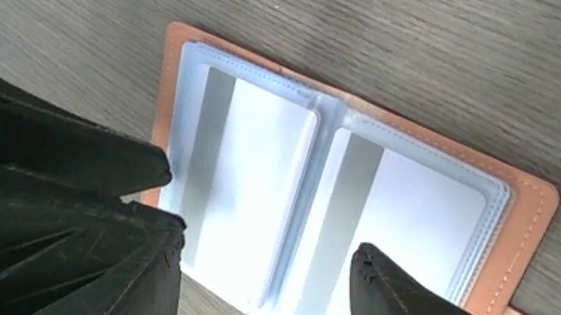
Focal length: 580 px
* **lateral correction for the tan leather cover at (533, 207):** right
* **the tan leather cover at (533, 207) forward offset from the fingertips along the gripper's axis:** 0.02 m
